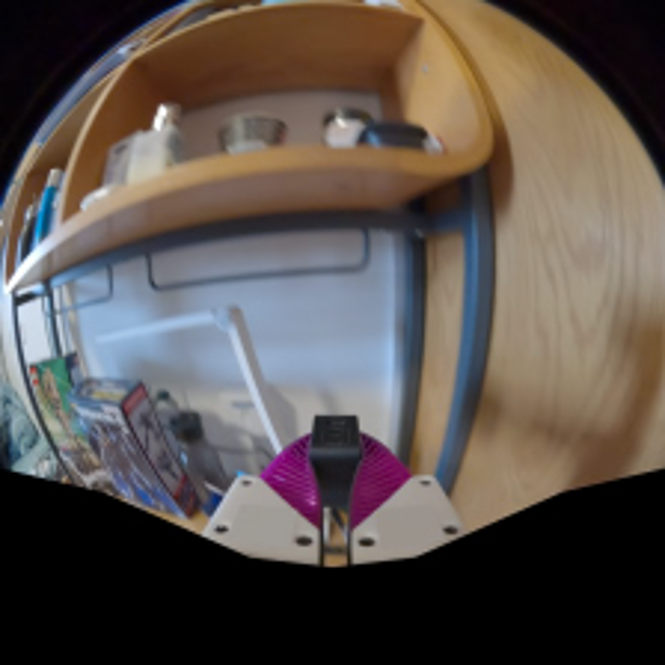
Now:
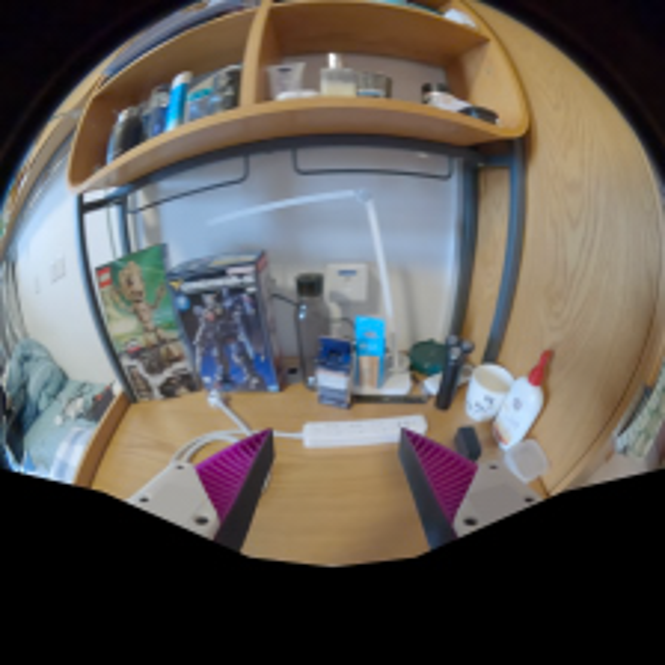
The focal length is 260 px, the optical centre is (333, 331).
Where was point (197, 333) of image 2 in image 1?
[101, 454]
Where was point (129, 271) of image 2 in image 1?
[47, 378]
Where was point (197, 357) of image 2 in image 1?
[109, 473]
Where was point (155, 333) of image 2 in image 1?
[76, 441]
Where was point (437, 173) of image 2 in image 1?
[366, 254]
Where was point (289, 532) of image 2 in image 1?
out of view
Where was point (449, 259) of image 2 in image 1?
[389, 371]
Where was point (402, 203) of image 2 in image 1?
[315, 305]
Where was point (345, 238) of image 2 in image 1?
hidden
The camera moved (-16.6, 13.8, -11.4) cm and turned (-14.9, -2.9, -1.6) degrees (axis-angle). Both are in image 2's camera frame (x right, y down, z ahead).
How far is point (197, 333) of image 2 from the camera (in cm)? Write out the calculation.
Match in image 1: (101, 454)
Lens distortion: too large to triangulate
Depth ≈ 47.9 cm
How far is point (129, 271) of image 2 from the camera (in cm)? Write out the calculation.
Match in image 1: (47, 378)
Lens distortion: too large to triangulate
Depth ≈ 41.0 cm
